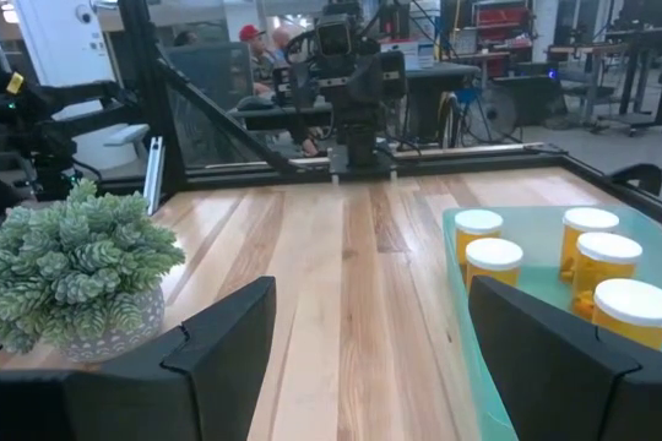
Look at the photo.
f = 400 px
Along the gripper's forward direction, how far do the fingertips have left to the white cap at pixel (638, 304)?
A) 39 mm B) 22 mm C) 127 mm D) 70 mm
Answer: C
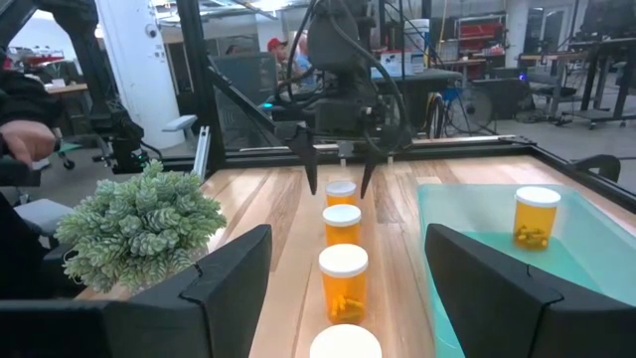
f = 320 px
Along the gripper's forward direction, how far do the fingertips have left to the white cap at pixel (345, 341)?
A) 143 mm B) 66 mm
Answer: B
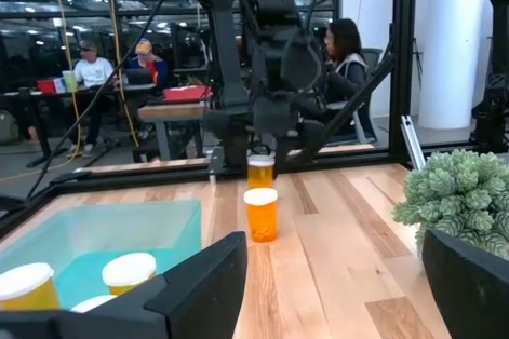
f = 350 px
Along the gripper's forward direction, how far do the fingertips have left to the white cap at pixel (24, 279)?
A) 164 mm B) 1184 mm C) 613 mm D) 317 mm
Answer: A
